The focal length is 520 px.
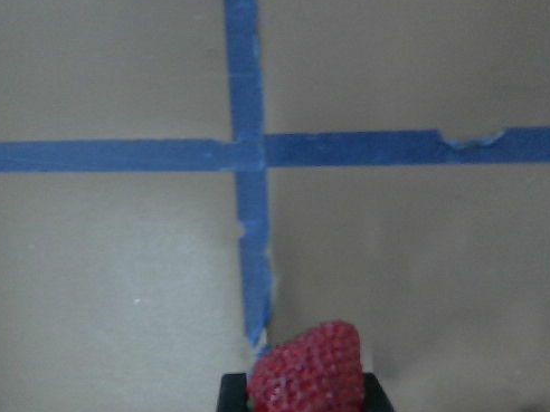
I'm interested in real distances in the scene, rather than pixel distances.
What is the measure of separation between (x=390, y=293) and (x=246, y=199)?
5.1 centimetres

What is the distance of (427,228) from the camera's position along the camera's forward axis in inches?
5.81

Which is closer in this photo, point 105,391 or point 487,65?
point 487,65

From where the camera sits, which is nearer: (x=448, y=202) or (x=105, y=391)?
(x=448, y=202)

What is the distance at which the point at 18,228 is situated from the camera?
165 mm

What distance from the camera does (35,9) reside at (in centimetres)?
14.9

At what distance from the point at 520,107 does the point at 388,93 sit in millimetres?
34

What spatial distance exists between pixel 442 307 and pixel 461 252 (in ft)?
0.057

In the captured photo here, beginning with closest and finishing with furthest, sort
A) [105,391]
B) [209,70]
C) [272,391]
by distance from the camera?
[272,391] < [209,70] < [105,391]

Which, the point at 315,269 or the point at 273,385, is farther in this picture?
the point at 315,269

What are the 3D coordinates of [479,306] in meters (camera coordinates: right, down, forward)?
(0.059, 0.029, 0.150)

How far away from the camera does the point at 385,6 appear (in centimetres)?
13.6

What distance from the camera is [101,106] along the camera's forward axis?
0.152 metres

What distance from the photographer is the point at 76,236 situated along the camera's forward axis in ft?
0.534

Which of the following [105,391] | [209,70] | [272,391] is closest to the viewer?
[272,391]

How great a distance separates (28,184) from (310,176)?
0.088 meters

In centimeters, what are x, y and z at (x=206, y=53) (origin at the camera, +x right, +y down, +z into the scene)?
(-1.9, -4.2, 14.5)

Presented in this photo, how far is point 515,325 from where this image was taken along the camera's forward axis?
5.91 inches

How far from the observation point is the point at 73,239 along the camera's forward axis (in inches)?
6.43

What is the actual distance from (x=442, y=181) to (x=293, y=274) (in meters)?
0.050

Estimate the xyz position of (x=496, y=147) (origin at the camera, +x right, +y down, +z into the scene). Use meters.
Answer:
(0.059, -0.015, 0.140)

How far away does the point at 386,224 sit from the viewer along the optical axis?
0.149 m

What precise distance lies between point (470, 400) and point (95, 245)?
0.125 meters
